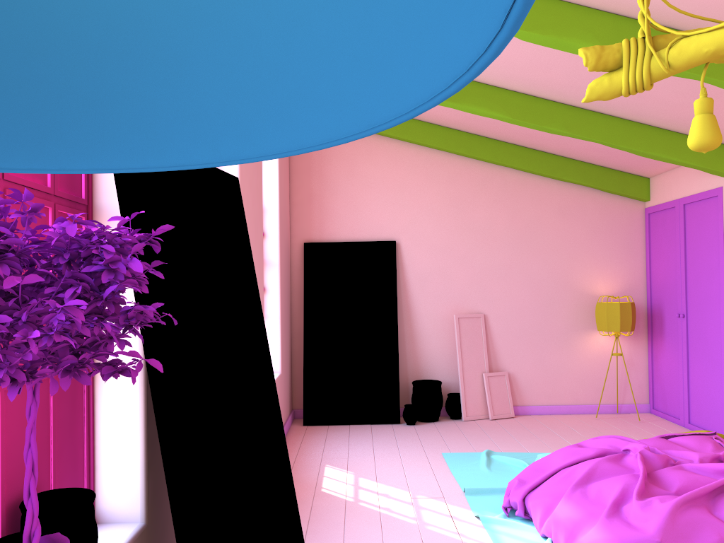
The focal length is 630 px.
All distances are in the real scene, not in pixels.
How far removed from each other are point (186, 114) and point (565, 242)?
7.92 m

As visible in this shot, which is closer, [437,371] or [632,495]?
[632,495]

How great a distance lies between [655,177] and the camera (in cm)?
765

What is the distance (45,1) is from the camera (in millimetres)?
460

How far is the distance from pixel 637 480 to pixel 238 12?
4135 mm

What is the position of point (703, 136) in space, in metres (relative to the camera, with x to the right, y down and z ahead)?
(1.10, -0.46, 2.01)

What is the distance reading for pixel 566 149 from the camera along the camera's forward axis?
7.47m

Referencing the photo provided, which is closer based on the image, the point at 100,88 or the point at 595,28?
the point at 100,88

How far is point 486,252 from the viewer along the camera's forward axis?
7894 mm

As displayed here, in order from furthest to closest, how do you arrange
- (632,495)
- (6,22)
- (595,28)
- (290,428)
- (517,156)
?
1. (517,156)
2. (290,428)
3. (595,28)
4. (632,495)
5. (6,22)

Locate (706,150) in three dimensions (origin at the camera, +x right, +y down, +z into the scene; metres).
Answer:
(1.12, -0.42, 2.04)

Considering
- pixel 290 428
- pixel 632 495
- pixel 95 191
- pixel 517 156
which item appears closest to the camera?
pixel 95 191

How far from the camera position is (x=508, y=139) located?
7659mm

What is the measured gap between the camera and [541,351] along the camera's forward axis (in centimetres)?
787

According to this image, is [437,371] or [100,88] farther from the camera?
[437,371]

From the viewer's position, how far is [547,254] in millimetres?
7897

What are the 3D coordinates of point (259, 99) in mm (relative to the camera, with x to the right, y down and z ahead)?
(-71, -125, 436)

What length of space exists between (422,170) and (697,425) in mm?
4277

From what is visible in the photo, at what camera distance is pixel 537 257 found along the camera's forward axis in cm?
789

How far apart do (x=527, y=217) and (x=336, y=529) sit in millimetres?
4994

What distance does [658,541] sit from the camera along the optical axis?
3257 millimetres

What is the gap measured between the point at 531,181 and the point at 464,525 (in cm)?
491

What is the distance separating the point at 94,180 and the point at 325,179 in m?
5.53
